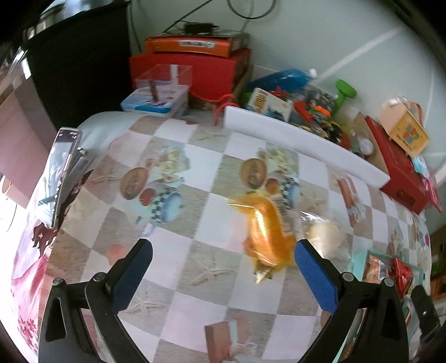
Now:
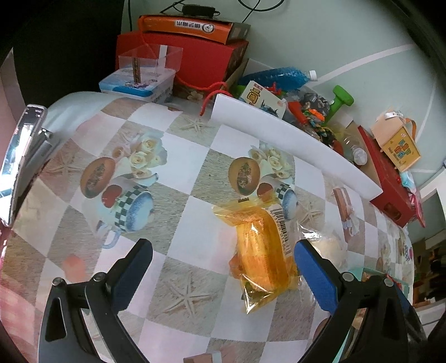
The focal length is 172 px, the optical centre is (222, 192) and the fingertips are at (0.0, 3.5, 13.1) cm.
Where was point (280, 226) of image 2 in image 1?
[280, 211]
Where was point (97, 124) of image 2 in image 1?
[128, 141]
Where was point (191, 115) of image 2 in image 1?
[207, 126]
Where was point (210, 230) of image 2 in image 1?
[227, 218]
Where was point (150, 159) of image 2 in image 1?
[176, 166]
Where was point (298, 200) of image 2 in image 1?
[302, 190]
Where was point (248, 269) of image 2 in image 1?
[256, 246]
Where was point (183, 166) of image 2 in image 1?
[203, 170]
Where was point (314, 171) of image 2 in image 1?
[317, 164]
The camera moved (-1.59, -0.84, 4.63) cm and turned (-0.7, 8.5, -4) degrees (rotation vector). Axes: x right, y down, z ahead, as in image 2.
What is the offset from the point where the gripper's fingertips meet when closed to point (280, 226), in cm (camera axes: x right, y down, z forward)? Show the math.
Same point in image 1: (280, 211)
Lens distortion: small
Without the rotation = (280, 211) rotated by (0.7, -8.5, 4) degrees = (251, 211)
Disparity in x = 251 - 280 = -29 px
Pixels from centre = 251 - 222 = 29 px
Depth = (focal length × move right - pixels from centre × move ahead) / disparity = (172 × (-1.59) - 29 × 4.63) / (-29) = (-273.48 - 134.27) / (-29) = -407.75 / (-29) = 14.1 cm
Right of the camera ≈ 5.0 cm
Down from the camera ≈ 2.9 cm
Offset = (right, down, depth) - fingertips = (5.0, 2.9, 14.1) - (0.0, 3.5, 13.1) = (5.0, -0.6, 1.0) cm
Would the fingertips close on that exact spot? no
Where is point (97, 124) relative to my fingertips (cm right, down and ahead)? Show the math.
Same point in image 1: (128, 141)
Lens distortion: too large to triangulate
Depth ≈ 17.6 cm
Right of the camera ≈ -17.1 cm
Down from the camera ≈ -9.3 cm
Offset = (right, down, depth) - fingertips = (-17.1, -9.3, 17.6) - (0.0, 3.5, 13.1) = (-17.1, -12.8, 4.5) cm
Would the fingertips close on that exact spot? no
